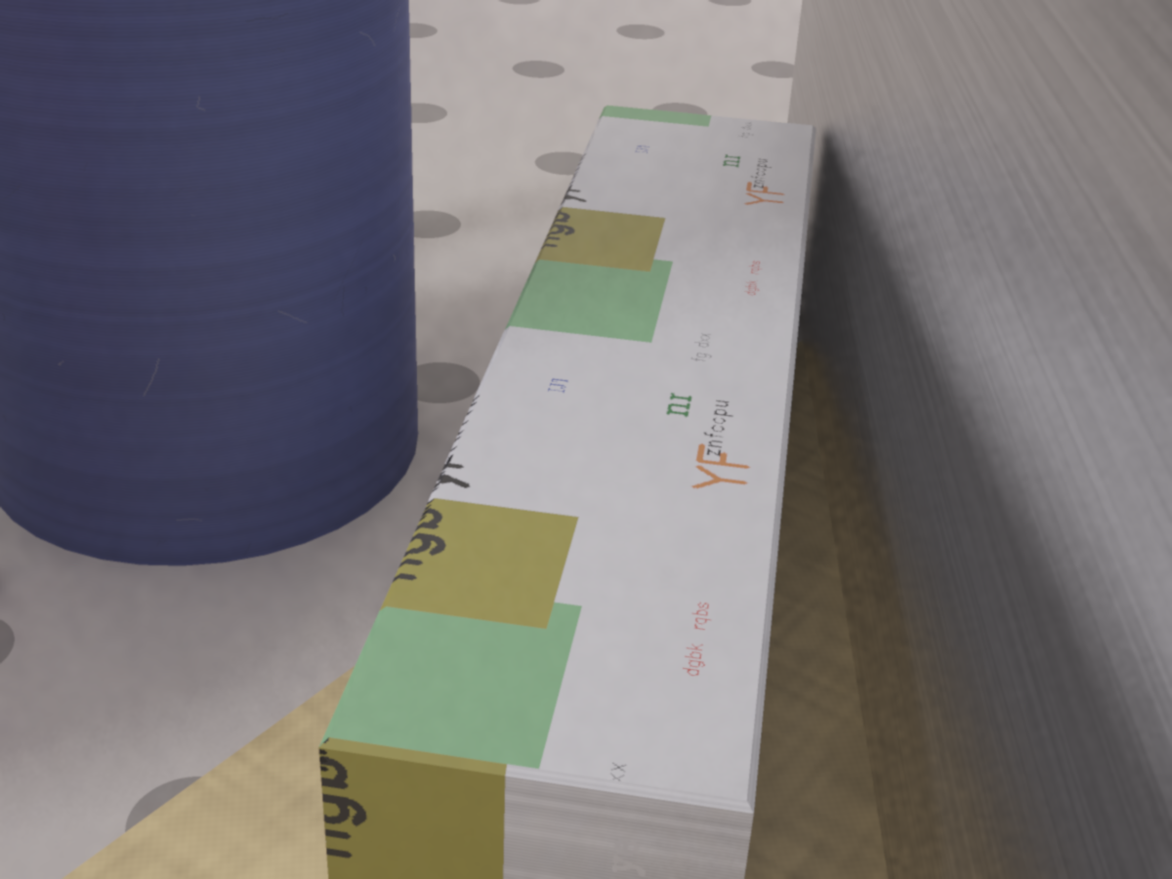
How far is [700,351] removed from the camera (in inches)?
8.53

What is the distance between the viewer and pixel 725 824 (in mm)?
144

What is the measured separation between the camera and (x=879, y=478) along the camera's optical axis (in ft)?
0.687

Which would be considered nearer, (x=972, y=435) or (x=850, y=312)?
(x=972, y=435)

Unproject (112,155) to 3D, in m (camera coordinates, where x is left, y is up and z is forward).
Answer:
(0.063, 0.038, 0.198)

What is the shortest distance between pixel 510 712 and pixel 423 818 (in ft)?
0.045

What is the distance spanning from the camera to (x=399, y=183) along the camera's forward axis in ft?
0.757

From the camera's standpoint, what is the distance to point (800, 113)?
33.3 centimetres

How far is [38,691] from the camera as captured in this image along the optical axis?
20.9 centimetres

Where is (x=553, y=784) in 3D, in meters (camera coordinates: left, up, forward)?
(0.003, -0.034, 0.144)

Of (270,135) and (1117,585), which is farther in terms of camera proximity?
(270,135)

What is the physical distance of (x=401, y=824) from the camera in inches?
5.94

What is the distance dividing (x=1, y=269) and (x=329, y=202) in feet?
0.155

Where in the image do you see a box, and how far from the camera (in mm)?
[598,540], 177 mm

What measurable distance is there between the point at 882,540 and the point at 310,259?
91 mm

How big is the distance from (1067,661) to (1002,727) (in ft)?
0.066

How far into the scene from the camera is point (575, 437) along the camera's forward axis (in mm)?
196

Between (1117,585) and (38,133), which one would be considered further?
(38,133)
